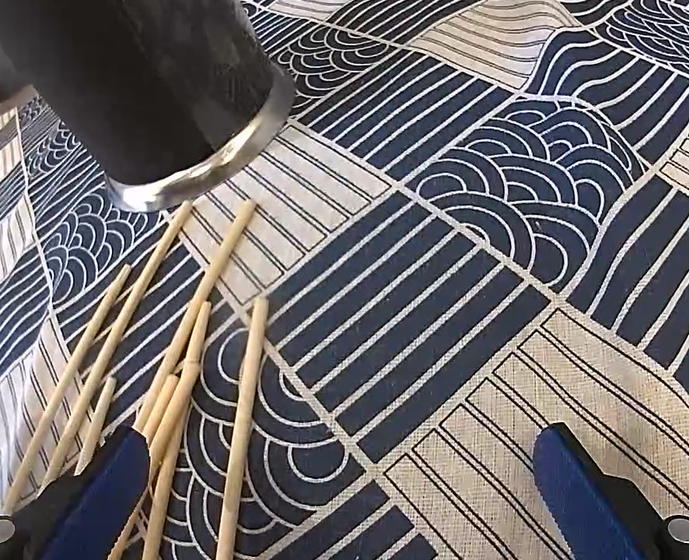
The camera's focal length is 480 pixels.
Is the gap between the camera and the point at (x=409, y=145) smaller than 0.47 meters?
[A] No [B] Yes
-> B
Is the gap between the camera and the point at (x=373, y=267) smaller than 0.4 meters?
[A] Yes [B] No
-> A
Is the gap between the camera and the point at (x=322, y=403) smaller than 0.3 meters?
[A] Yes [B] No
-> A
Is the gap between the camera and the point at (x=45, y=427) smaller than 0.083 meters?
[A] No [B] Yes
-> A
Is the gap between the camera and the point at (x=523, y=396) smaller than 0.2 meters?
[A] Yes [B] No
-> A
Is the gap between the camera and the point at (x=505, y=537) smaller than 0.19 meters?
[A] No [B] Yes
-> B
